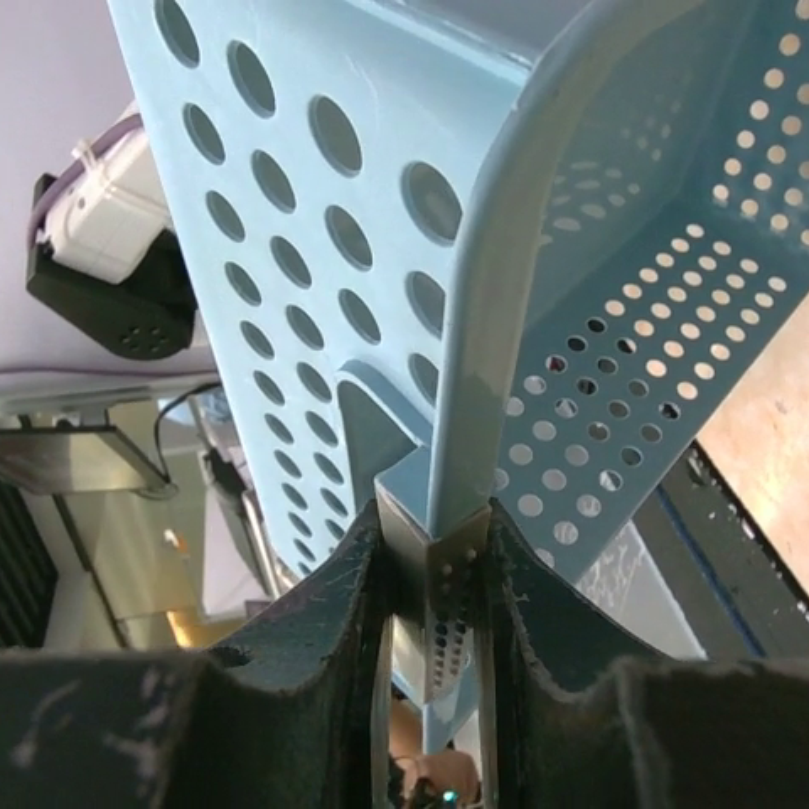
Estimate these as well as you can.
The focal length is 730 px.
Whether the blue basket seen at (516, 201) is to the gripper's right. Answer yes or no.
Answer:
yes
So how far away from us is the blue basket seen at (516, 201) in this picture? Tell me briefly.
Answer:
About 3.3 in.
